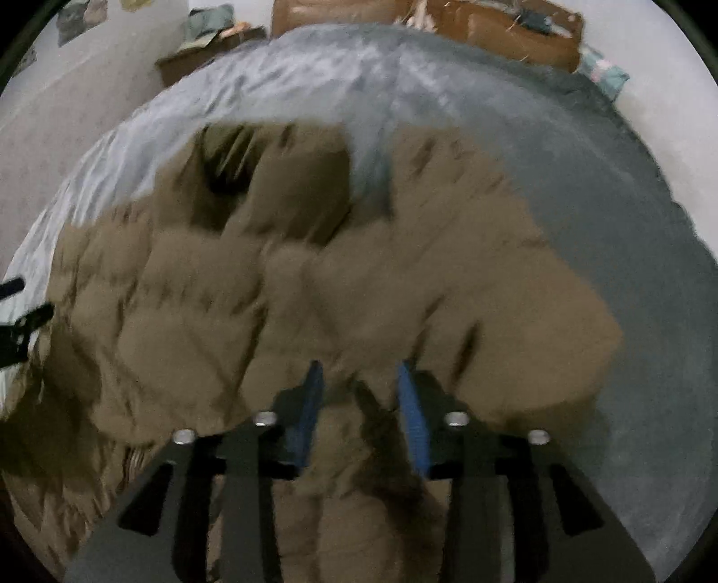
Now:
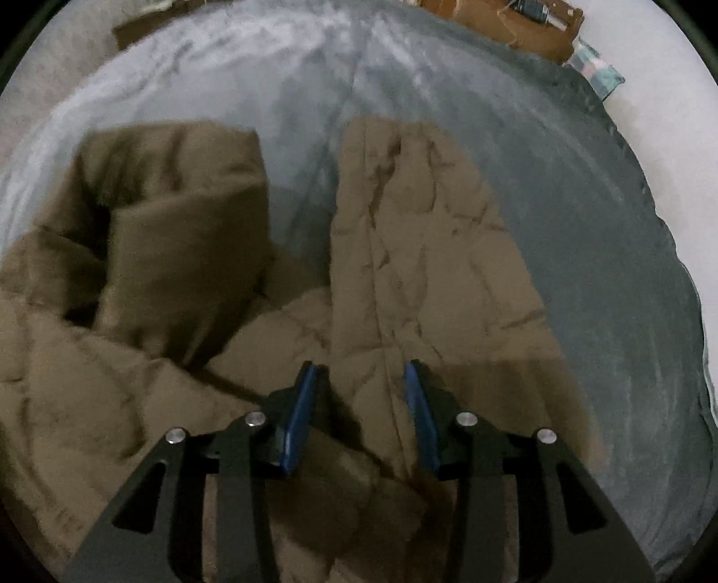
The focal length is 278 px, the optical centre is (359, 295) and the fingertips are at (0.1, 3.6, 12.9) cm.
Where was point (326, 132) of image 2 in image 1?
[376, 142]
